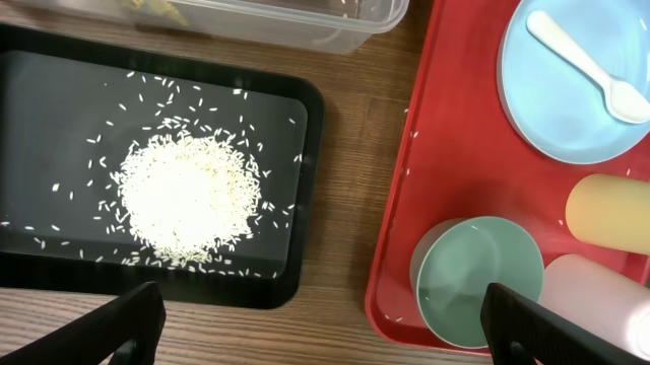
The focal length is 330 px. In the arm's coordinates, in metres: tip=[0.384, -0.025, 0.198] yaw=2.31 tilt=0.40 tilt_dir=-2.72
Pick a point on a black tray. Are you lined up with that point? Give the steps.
Black tray: at (66, 85)
Where the gripper would land: (294, 202)
Offset right in the image: about -0.184 m
Offset up in the image: about 0.097 m
Image right, in the arm's axes = (cos(yaw), sin(yaw)) = (cos(2.31), sin(2.31)) = (-0.674, 0.739)
Image up, in the arm's axes = (-sin(yaw), cos(yaw)) = (-0.739, -0.674)
Move = offset right * image right + offset up * image up = -0.184 * (-0.674, 0.739) + 0.097 * (-0.739, -0.674) = (0.052, -0.201) m
New position = tip + move = (0.384, -0.025) + (0.052, -0.201) = (0.436, -0.226) m
Length of the move = sqrt(0.052^2 + (-0.201)^2) = 0.208 m
Lined up (within 0.02 m)? 0.208 >= 0.02, so no
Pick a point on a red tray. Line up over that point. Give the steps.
Red tray: at (472, 172)
Where the gripper would land: (294, 202)
Offset right in the image: about 0.173 m
Offset up in the image: about 0.026 m
Image right, in the arm's axes = (cos(yaw), sin(yaw)) = (cos(2.31), sin(2.31)) = (-0.674, 0.739)
Image up, in the arm's axes = (-sin(yaw), cos(yaw)) = (-0.739, -0.674)
Move = offset right * image right + offset up * image up = 0.173 * (-0.674, 0.739) + 0.026 * (-0.739, -0.674) = (-0.136, 0.110) m
New position = tip + move = (0.384, -0.025) + (-0.136, 0.110) = (0.248, 0.085) m
Length of the move = sqrt((-0.136)^2 + 0.110^2) = 0.175 m
Already lined up (within 0.02 m)? 0.175 >= 0.02, so no
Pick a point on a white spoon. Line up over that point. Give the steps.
White spoon: at (628, 106)
Where the gripper would land: (294, 202)
Offset right in the image: about 0.330 m
Offset up in the image: about 0.094 m
Image right, in the arm's axes = (cos(yaw), sin(yaw)) = (cos(2.31), sin(2.31)) = (-0.674, 0.739)
Image up, in the arm's axes = (-sin(yaw), cos(yaw)) = (-0.739, -0.674)
Move = offset right * image right + offset up * image up = 0.330 * (-0.674, 0.739) + 0.094 * (-0.739, -0.674) = (-0.292, 0.181) m
New position = tip + move = (0.384, -0.025) + (-0.292, 0.181) = (0.092, 0.156) m
Length of the move = sqrt((-0.292)^2 + 0.181^2) = 0.344 m
Already lined up (within 0.02 m)? 0.344 >= 0.02, so no
